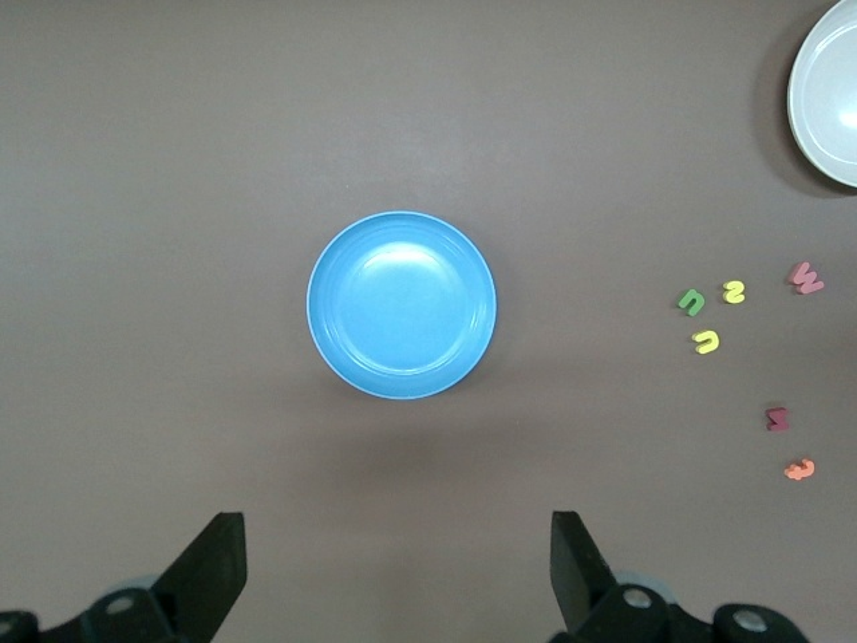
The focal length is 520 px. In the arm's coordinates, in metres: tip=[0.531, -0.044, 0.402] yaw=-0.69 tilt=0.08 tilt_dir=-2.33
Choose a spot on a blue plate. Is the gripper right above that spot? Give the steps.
Blue plate: pixel (399, 295)
Going straight down, the gripper lands at: (425, 323)
Offset right in the image ~ -0.028 m
Offset up in the image ~ 0.030 m
Image right, in the arm's axes = (cos(yaw), sin(yaw)) = (cos(-0.69), sin(-0.69)) = (0.771, -0.637)
Image up, in the arm's axes = (-sin(yaw), cos(yaw)) = (0.637, 0.771)
Move = offset right * image right + offset up * image up = -0.028 * (0.771, -0.637) + 0.030 * (0.637, 0.771) = (-0.002, 0.041) m
Goal = tip + move = (0.531, -0.044) + (-0.002, 0.041) = (0.529, -0.003) m
Distance to move = sqrt((-0.002)**2 + 0.041**2) = 0.041 m
Lined up (within 0.02 m)? 0.041 >= 0.02, so no
